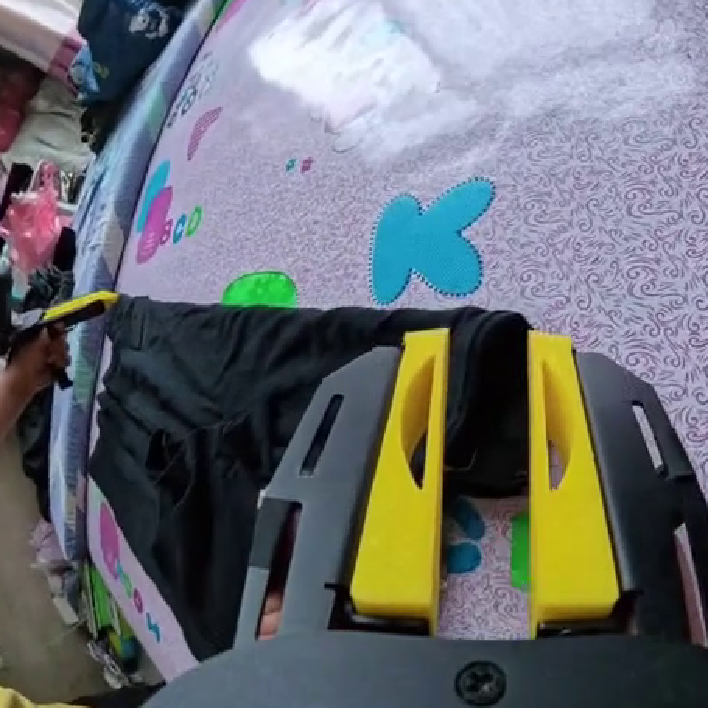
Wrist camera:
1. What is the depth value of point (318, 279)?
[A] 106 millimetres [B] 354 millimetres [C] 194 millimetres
B
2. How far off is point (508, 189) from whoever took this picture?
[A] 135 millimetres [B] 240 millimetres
B
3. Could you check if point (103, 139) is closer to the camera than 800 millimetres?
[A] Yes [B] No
B
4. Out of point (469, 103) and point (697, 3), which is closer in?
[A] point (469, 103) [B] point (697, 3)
B
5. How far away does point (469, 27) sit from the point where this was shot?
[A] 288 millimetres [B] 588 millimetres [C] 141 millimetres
A
